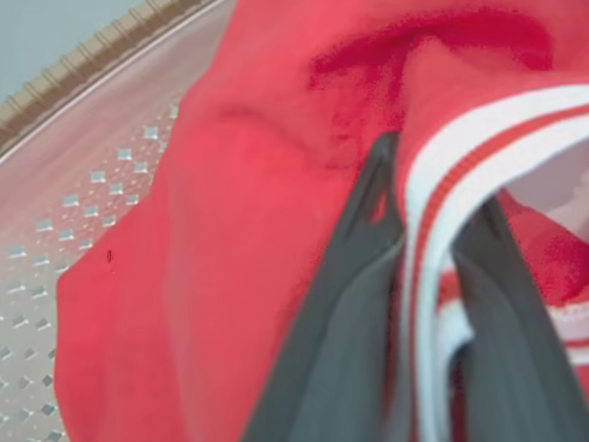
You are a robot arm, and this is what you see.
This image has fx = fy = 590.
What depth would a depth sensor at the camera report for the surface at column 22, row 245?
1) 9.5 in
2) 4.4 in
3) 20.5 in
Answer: 1)
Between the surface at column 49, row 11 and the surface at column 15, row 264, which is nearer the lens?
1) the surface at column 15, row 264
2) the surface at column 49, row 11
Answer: 1)
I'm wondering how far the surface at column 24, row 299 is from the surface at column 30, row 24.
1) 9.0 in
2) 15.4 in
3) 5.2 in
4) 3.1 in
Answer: 1)
